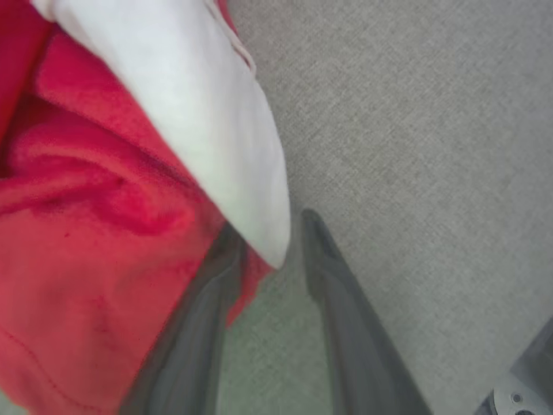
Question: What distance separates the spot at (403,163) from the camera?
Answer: That's 11.3cm.

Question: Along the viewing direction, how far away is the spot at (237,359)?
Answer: Its depth is about 10.7cm.

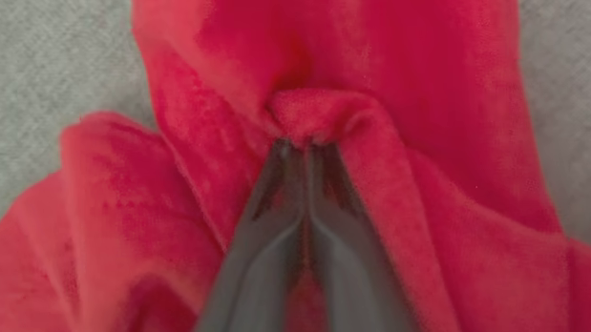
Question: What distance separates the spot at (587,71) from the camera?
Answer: That's 7.7cm.

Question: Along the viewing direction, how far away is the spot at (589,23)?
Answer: Its depth is about 7.5cm.

